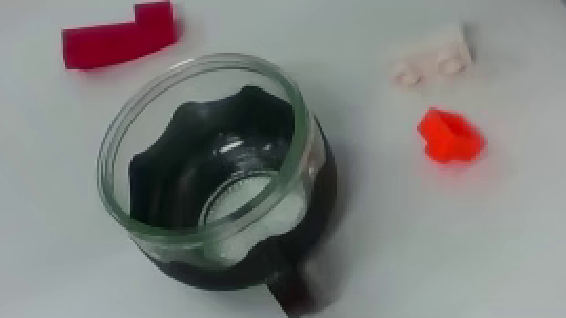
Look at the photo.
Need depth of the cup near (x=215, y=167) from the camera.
Approximately 0.462m
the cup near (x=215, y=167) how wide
Approximately 0.081m
